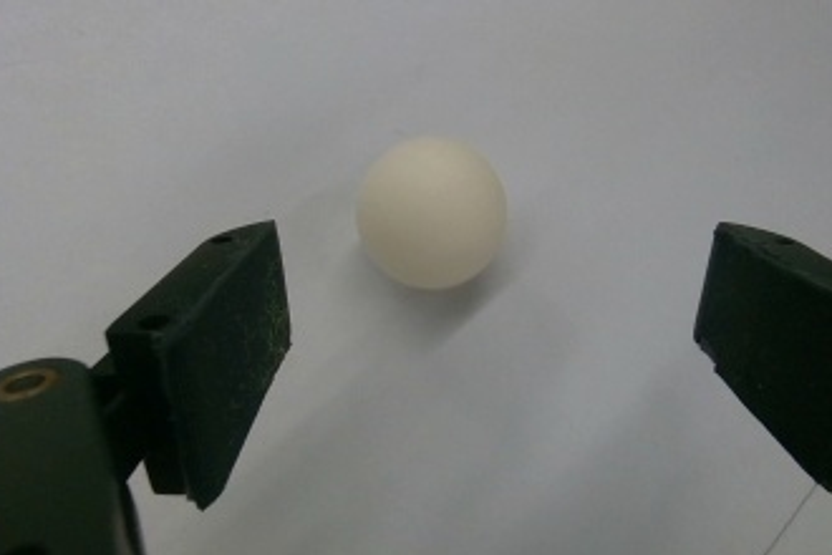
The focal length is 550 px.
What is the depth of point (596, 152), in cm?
18.5
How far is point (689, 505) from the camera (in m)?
0.142
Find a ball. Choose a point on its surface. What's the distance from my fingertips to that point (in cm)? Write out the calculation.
Where the fingertips would meet: pixel (482, 279), depth: about 10.8 cm
Ball: pixel (432, 213), depth: about 13.1 cm
Forward = object depth - fingertip depth = 13.1 - 10.8 = 2.3 cm
Right of the fingertips: about -1.1 cm
Down from the fingertips: about -1.7 cm
Straight-line distance = sqrt(forward^2 + right^2 + down^2) = sqrt(2.3^2 + (-1.1)^2 + (-1.7)^2) = 3.1 cm
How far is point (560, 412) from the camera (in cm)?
14.8
